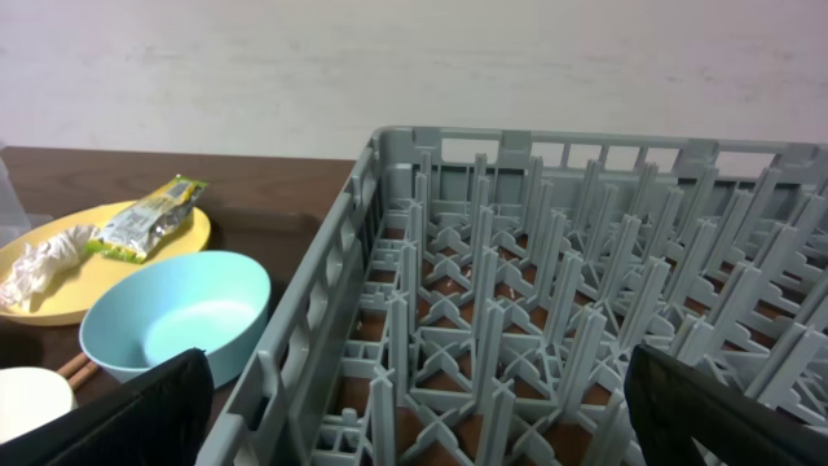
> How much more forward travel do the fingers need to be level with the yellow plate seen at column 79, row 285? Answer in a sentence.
That'd be 245 mm.
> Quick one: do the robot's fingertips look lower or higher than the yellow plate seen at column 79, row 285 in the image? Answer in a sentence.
In the image, the robot's fingertips appear lower than the yellow plate seen at column 79, row 285.
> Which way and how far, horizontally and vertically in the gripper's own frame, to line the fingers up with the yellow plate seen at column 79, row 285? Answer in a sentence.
Go 298 mm left and 128 mm down.
